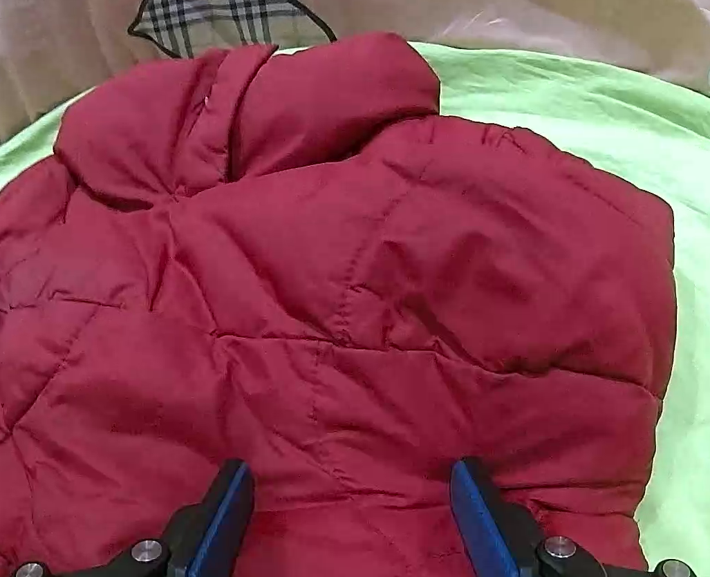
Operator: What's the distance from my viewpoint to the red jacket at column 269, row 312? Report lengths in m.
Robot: approx. 0.134 meters
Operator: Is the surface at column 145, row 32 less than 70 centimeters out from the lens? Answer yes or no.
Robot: yes
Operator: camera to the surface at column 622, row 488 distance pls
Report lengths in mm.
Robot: approx. 92 millimeters
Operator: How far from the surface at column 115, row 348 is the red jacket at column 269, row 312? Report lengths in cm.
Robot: approx. 5.5 centimeters
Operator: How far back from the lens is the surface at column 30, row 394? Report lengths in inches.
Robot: approx. 4.9 inches
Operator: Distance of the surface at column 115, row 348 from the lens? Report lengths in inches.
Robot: approx. 5.0 inches
